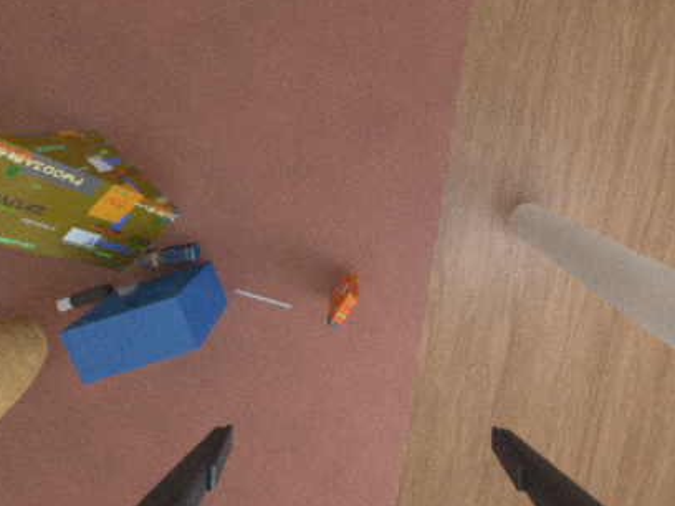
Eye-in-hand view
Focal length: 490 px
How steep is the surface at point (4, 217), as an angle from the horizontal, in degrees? Around 51°.
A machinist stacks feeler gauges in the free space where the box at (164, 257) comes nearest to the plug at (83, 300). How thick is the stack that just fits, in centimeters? Around 5.1 cm.
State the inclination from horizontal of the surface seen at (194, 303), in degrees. Around 90°.
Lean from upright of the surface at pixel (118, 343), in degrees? Around 90°.
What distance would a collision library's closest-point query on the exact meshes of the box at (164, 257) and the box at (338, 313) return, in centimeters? Around 14.3 cm.
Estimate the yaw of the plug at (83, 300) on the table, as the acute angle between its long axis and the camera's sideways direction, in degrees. Around 18°.
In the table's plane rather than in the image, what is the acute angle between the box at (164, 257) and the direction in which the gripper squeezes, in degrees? Around 10°.
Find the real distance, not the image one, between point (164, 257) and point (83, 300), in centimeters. Around 10.4 cm.
